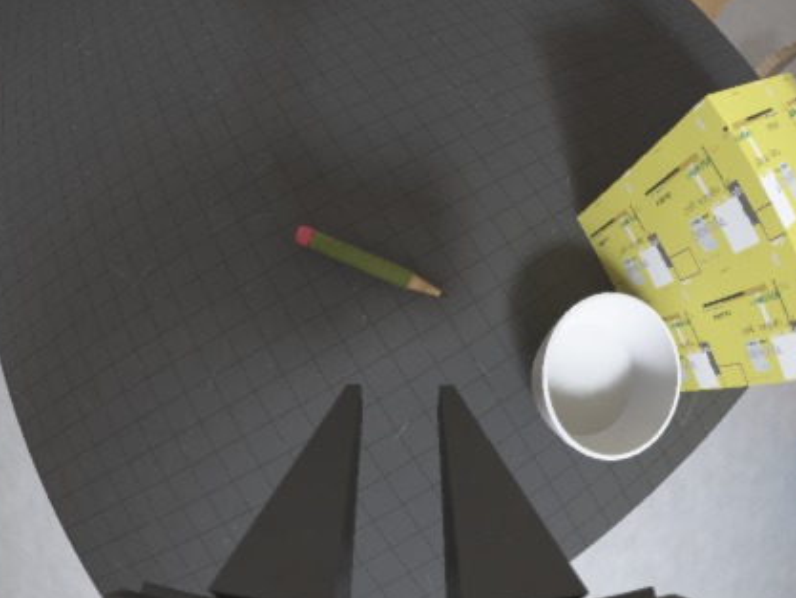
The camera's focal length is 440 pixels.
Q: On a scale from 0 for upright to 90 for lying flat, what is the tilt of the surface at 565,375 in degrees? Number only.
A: 90
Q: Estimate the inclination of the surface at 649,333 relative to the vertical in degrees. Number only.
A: 11
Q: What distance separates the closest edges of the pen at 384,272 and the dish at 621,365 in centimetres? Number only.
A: 5.4
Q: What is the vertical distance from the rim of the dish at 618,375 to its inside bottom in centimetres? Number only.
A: 3.4
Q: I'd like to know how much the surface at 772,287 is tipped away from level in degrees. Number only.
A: 90
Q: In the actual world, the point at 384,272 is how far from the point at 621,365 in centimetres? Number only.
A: 14.5
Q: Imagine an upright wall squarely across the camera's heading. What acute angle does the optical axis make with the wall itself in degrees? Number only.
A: 13
